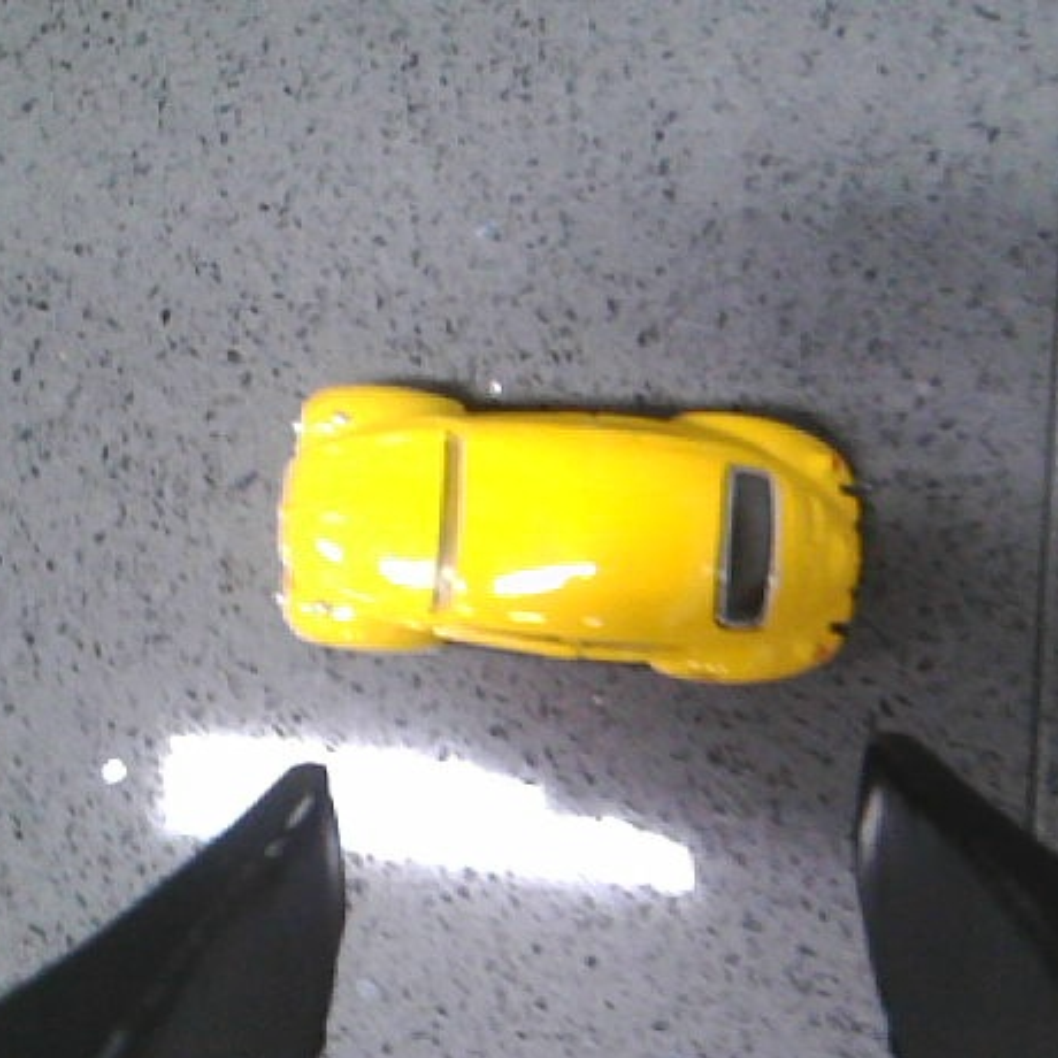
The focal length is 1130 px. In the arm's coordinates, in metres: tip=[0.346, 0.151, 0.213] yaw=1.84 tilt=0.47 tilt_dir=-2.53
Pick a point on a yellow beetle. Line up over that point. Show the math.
Yellow beetle: at (684, 546)
Where the gripper would land: (702, 733)
Error right in the picture ≈ 0.001 m
Error up in the picture ≈ 0.033 m
Picture right, in the arm's axes = (cos(yaw), sin(yaw)) = (cos(1.84), sin(1.84)) = (-0.266, 0.964)
Picture up, in the arm's axes = (-sin(yaw), cos(yaw)) = (-0.964, -0.266)
Move = error right · picture right + error up · picture up = 0.001 · (-0.266, 0.964) + 0.033 · (-0.964, -0.266) = (-0.032, -0.008) m
Goal = tip + move = (0.346, 0.151) + (-0.032, -0.008) = (0.314, 0.143) m
Length of the move = √((-0.032)² + (-0.008)²) = 0.033 m
Lined up before moving (within 0.02 m)? 0.033 ≥ 0.02, so no
